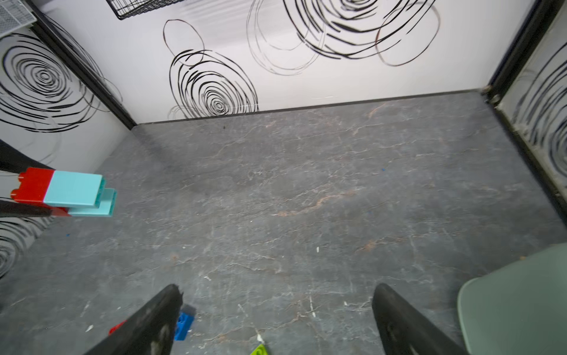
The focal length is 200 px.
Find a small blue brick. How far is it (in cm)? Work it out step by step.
Pixel: (75, 189)
Edges: (73, 207), (76, 172)
Apparent span = √((76 − 73)² + (207 − 172)²) = 35 px
Real span ≈ 3.4 cm
Depth = focal length × real span / apparent span = 200 × 3.4 / 35 = 19.4 cm
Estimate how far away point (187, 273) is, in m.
0.38
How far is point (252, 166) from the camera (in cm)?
50.2
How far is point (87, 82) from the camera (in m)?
0.69
